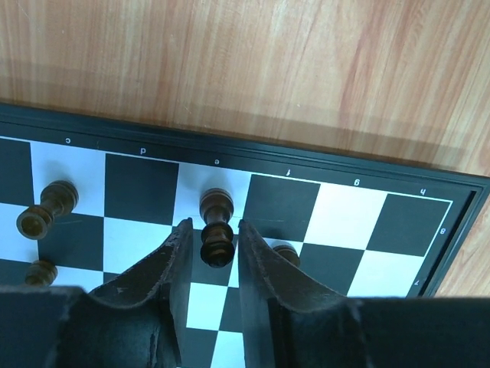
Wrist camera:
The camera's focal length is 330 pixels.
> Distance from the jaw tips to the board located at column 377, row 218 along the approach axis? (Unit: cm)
Around 1.7 centimeters
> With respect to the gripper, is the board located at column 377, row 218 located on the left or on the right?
Right
